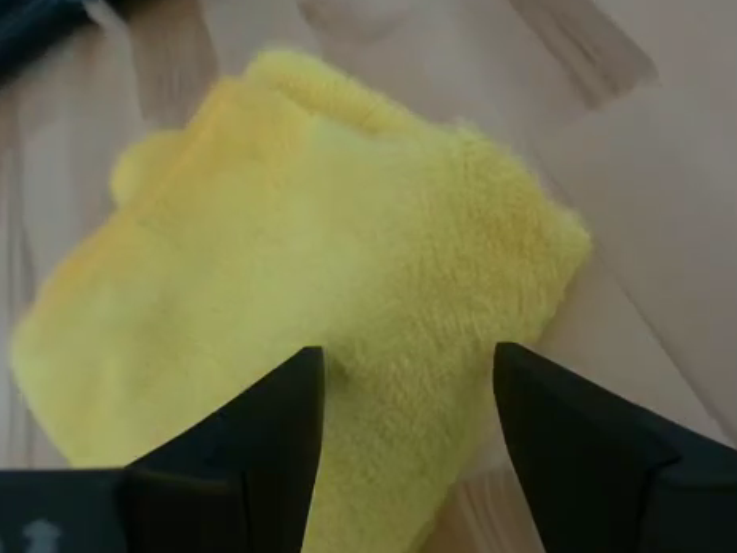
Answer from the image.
<question>Tell me if the spot at [584, 117] is beyond 27 cm from the camera. Write 1 for yes and 0 for no.</question>
<answer>0</answer>
<question>Which is closer to where the photo was taken from, the spot at [188, 493] or the spot at [729, 115]?</question>
<answer>the spot at [188, 493]</answer>
<question>Compute the depth of the spot at [476, 357] in camera coordinates.</question>
<answer>12.8 cm</answer>
<question>Let me know the depth of the spot at [492, 303].</question>
<answer>13.0 cm</answer>
